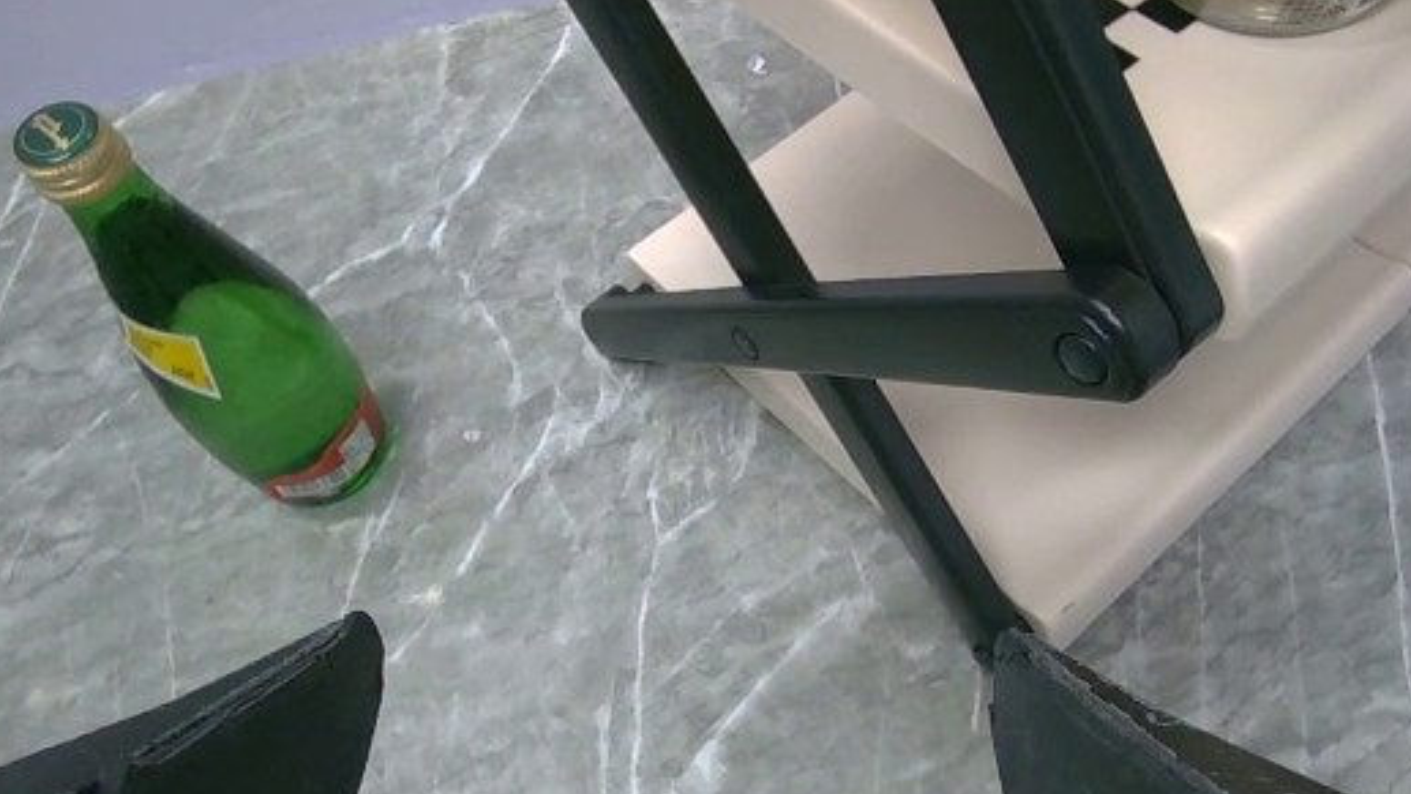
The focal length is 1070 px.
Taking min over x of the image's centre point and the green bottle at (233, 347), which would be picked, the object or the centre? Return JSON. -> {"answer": "the object"}
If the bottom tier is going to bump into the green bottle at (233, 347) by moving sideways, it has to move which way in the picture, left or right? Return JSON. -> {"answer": "left"}
